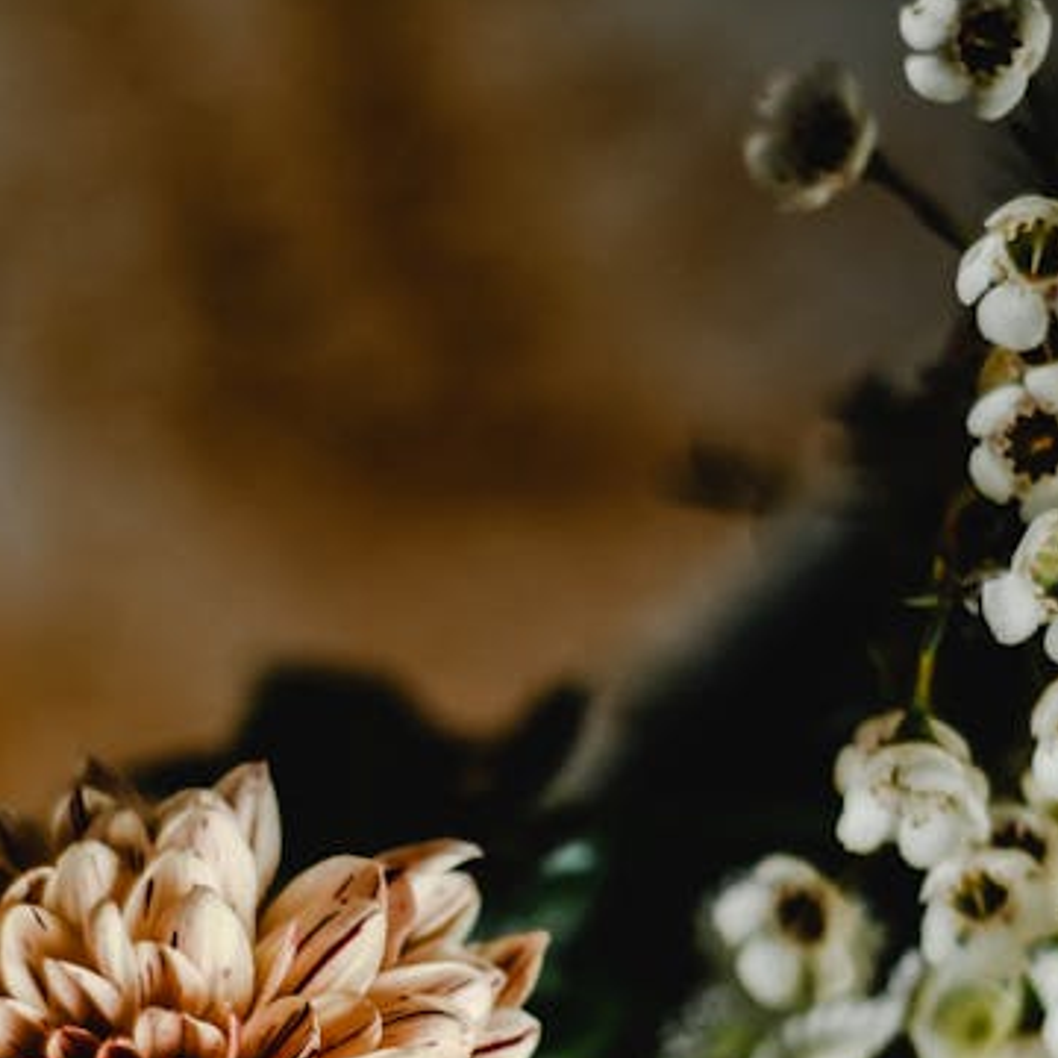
**Distance of the cream petal at (257, 815) from the lens?
a: 0.582 m b: 0.953 m c: 0.356 m**
c

**Distance of pixel (489, 192) from the lens?
a: 0.243 m b: 0.391 m**
b

**Distance of pixel (809, 912) from the lens?
a: 0.227 m b: 0.377 m**
b

